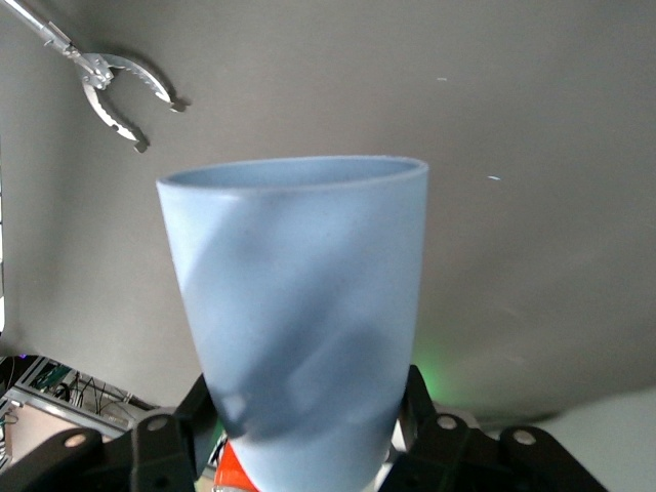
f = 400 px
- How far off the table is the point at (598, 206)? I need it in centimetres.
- 0.0 centimetres
